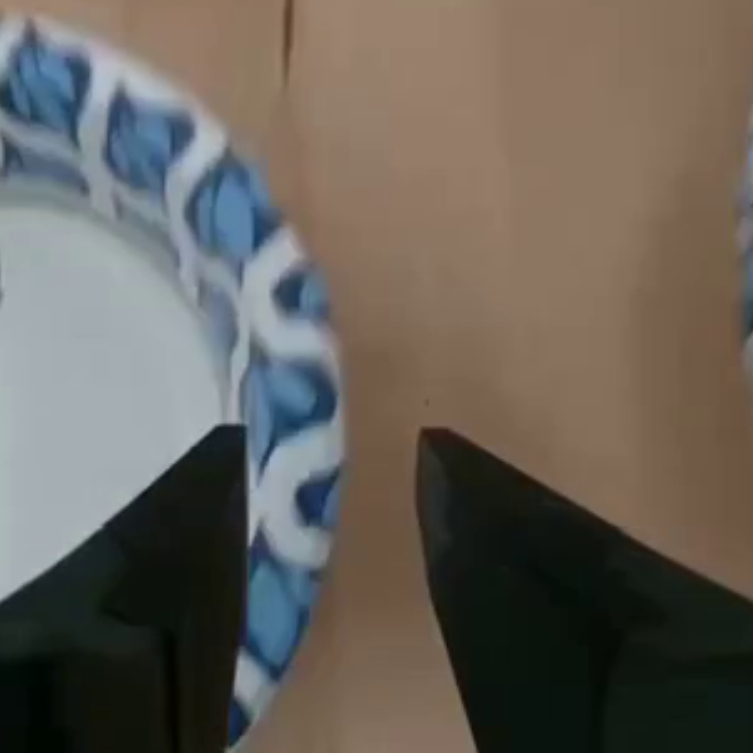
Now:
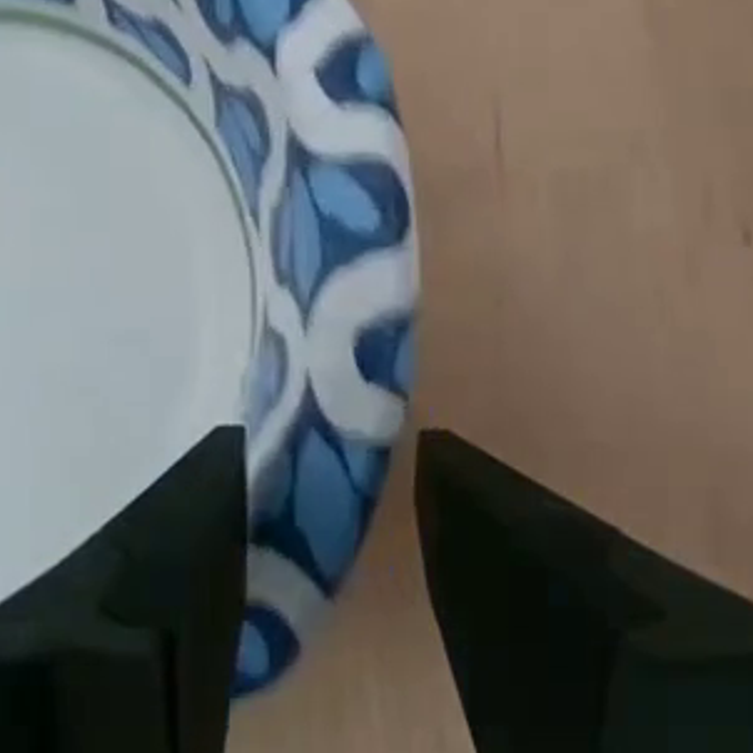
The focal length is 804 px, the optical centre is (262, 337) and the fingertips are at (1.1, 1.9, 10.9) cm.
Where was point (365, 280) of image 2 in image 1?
[303, 447]
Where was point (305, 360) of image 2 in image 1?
[259, 502]
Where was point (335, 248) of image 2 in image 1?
[282, 424]
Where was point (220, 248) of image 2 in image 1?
[194, 380]
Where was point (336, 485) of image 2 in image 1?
[276, 603]
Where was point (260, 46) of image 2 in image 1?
[231, 267]
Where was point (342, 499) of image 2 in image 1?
[284, 614]
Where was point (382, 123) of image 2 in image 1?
[317, 333]
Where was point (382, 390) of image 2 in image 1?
[315, 527]
